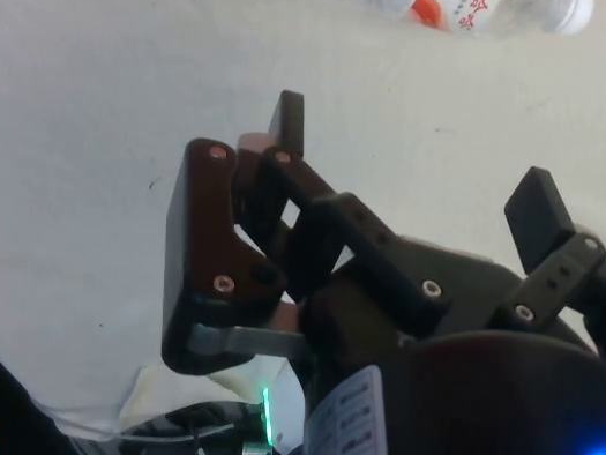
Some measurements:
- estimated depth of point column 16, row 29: 45.3 cm
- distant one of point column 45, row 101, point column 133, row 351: Point column 133, row 351
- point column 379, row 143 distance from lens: 54.8 cm
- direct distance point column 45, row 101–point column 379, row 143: 24.3 cm
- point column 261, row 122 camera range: 52.3 cm
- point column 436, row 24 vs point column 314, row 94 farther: Point column 314, row 94
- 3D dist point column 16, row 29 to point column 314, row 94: 19.7 cm
